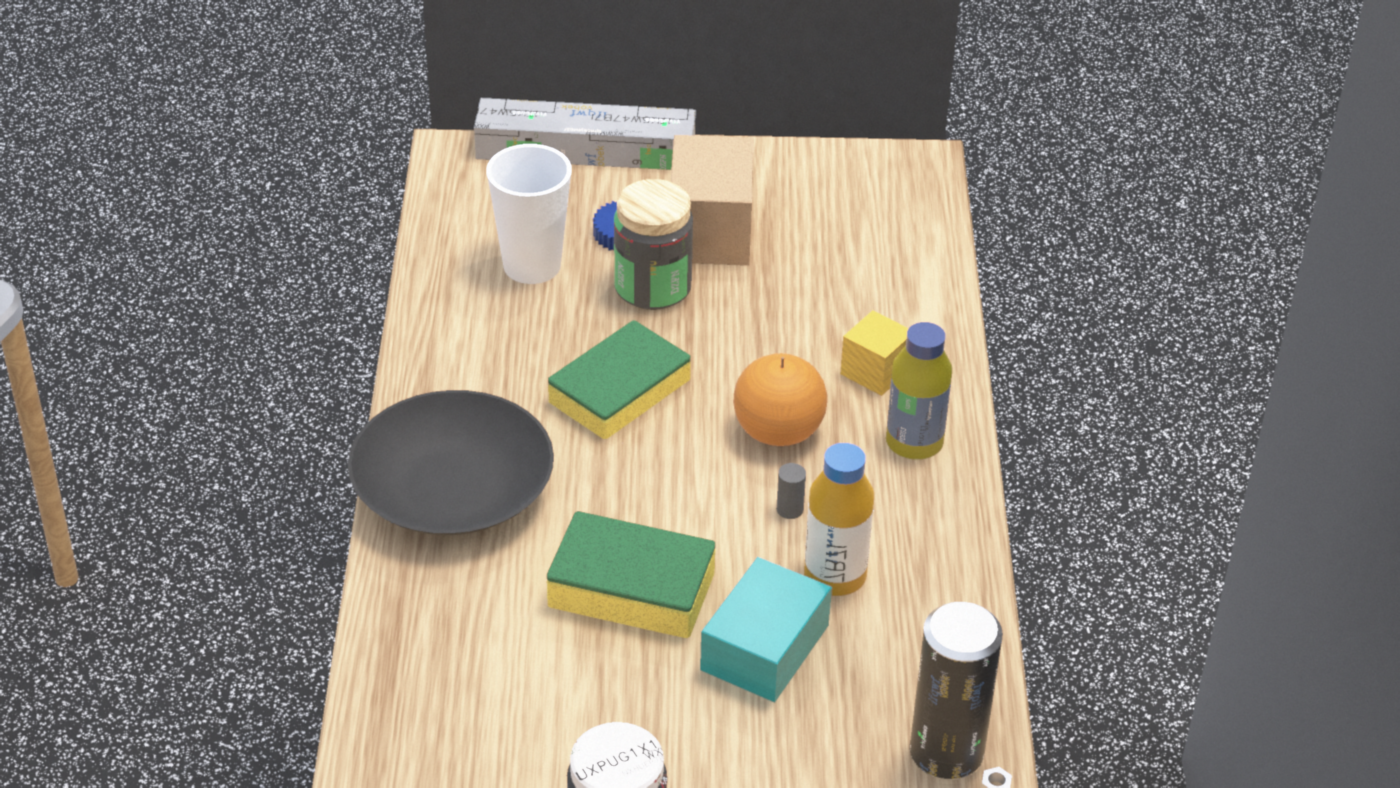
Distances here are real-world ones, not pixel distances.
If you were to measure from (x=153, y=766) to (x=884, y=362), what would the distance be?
1259mm

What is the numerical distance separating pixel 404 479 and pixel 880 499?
37.3 centimetres

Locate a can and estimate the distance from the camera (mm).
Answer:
[955, 690], 1666 mm

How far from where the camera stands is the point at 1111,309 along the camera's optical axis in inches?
138.17

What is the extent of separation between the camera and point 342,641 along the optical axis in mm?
1819

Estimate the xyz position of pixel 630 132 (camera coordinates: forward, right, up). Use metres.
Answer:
(2.223, -0.062, 0.235)

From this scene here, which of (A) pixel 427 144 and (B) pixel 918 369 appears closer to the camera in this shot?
(B) pixel 918 369

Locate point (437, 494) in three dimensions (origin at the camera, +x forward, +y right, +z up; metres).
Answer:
(1.927, -0.205, -0.078)

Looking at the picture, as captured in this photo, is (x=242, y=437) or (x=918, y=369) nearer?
(x=918, y=369)

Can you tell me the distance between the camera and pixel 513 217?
2066 mm

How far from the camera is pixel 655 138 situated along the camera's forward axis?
222.0cm

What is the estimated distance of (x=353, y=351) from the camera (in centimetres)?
341.2

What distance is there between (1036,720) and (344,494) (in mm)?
936

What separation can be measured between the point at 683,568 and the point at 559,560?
0.092 metres

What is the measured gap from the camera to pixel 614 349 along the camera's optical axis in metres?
2.021

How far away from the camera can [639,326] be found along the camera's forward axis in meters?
2.042

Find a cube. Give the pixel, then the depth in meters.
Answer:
[872, 351], 2.004 meters

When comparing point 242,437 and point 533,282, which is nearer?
point 533,282

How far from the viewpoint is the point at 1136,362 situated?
3.427 m
